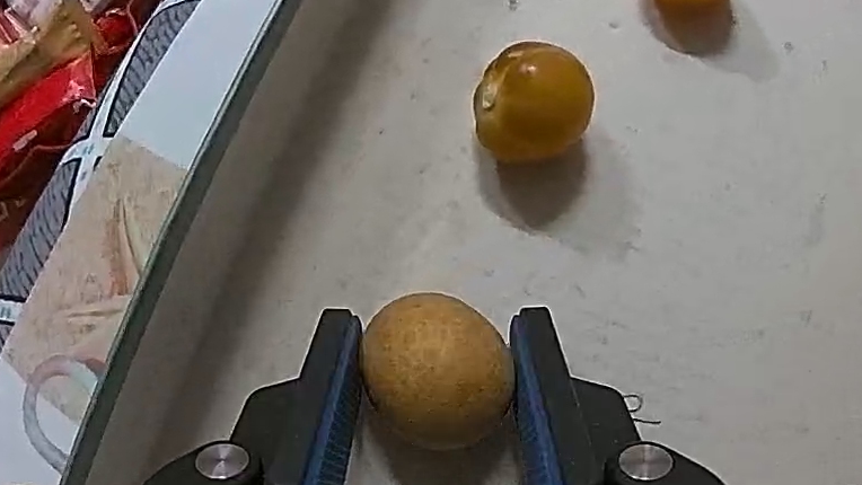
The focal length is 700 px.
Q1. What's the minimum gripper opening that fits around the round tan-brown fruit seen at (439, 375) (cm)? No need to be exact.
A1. About 2 cm.

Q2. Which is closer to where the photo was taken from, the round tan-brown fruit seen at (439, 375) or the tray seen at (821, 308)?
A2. The round tan-brown fruit is nearer the lens.

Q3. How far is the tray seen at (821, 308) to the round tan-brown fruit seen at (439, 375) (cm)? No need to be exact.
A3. Roughly 8 cm in a straight line.

